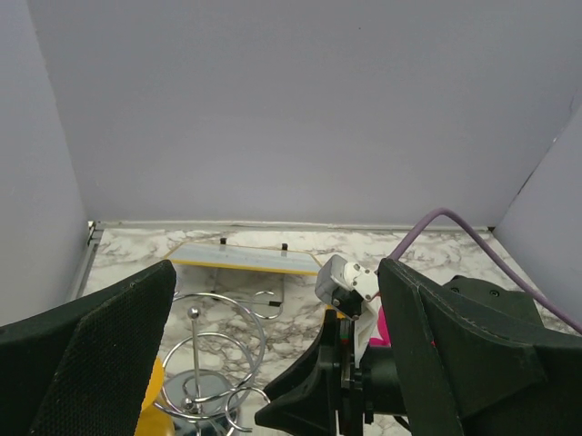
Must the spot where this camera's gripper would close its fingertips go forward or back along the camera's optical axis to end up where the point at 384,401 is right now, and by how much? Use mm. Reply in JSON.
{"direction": "forward", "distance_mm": 139}

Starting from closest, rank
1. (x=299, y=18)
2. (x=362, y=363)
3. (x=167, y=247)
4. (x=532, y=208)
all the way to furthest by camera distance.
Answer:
1. (x=362, y=363)
2. (x=299, y=18)
3. (x=167, y=247)
4. (x=532, y=208)

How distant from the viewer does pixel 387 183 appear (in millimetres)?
953

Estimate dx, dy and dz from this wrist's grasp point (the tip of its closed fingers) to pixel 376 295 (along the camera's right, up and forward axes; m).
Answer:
(0.069, -0.036, 0.118)

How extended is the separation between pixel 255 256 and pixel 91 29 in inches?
19.95

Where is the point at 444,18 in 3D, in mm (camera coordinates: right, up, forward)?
(297, 405, 698)

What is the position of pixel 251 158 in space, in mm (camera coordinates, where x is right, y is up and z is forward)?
(-100, 150, 832)

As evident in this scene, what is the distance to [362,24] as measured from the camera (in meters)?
0.682

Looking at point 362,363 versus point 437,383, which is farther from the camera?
point 362,363

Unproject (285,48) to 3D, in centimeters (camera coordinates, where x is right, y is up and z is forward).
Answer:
(-1.6, 33.8, 68.7)

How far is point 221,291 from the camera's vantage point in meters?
0.759

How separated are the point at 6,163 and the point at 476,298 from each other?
62.9 centimetres

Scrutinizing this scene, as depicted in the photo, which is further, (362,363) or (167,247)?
(167,247)

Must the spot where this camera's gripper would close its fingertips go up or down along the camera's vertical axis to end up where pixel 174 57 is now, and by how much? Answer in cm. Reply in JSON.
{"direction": "up", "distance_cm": 32.8}

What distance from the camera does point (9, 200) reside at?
0.523 m

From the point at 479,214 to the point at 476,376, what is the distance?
115.8 cm

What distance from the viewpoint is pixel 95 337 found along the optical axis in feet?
0.287

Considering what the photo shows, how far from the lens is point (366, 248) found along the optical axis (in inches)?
37.35

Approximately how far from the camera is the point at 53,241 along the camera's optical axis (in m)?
0.667

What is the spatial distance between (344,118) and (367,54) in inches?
5.52

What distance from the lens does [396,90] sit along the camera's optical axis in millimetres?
781

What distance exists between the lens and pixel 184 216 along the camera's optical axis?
2.984 ft

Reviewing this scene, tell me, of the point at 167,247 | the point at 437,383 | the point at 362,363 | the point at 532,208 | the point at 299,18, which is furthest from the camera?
the point at 532,208

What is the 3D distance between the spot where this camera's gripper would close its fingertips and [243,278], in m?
0.663

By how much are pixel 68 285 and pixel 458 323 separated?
0.831 meters

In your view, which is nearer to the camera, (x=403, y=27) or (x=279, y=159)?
(x=403, y=27)

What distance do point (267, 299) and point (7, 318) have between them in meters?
0.440
